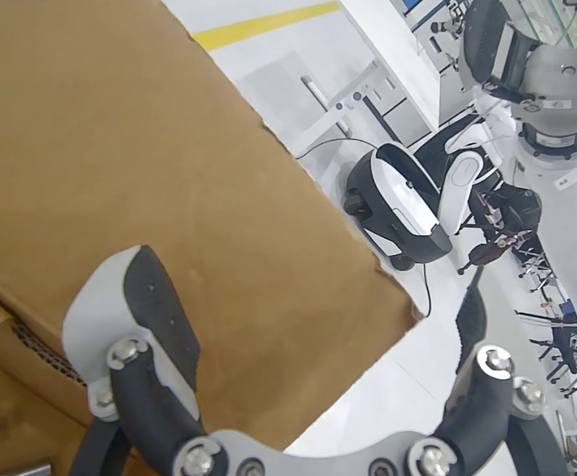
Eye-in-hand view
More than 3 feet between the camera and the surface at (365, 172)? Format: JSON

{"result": true}

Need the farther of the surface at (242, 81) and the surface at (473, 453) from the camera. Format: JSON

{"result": "surface at (242, 81)"}

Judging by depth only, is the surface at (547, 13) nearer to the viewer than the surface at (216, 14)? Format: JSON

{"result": false}

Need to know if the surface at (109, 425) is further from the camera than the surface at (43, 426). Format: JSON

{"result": false}

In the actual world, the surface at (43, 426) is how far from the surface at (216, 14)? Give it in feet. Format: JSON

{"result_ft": 6.5}

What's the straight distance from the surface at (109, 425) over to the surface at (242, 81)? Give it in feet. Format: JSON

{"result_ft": 5.8}

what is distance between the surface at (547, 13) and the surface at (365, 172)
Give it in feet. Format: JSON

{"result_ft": 25.1}

